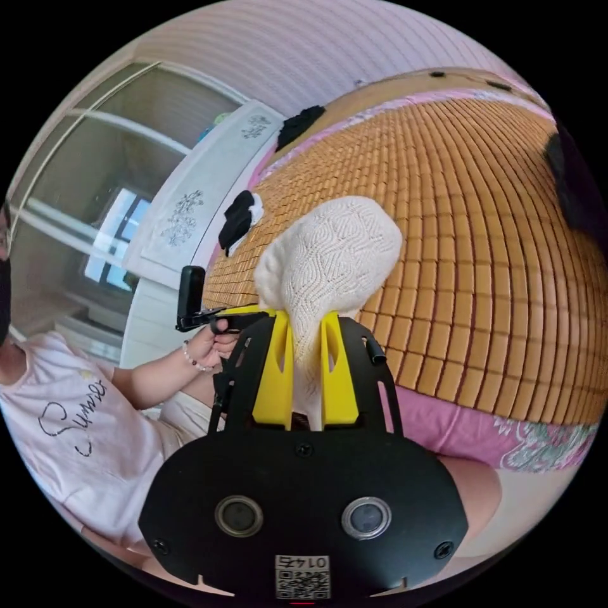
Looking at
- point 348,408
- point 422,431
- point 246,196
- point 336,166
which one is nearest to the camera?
point 348,408

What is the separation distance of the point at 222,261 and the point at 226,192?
618 mm

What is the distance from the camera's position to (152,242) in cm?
78.0

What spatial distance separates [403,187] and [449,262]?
0.170 meters

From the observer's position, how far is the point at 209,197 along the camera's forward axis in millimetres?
924

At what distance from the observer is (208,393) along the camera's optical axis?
38.7cm

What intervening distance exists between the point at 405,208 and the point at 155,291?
1325 mm

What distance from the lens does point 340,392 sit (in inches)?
2.62

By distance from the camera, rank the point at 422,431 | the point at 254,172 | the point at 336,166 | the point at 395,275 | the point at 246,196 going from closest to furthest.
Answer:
the point at 422,431, the point at 395,275, the point at 336,166, the point at 246,196, the point at 254,172

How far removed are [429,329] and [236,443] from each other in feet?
0.665

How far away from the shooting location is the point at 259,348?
8.5 cm

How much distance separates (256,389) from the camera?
67mm

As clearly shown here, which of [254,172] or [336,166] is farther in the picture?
[254,172]

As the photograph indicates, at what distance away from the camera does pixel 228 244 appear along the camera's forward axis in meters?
0.692

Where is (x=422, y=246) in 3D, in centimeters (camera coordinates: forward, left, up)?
(19.5, -15.5, 8.3)

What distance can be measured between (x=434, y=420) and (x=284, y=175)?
899 millimetres

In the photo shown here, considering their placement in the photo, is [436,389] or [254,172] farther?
[254,172]

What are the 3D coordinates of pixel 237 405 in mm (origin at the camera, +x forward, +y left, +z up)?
(60, 26, -37)

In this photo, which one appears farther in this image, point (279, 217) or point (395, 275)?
point (279, 217)

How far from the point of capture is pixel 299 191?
1.560ft

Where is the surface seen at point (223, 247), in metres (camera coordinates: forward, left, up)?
(0.706, 0.359, 0.272)

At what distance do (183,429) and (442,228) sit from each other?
1.891 feet

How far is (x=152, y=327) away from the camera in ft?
3.097
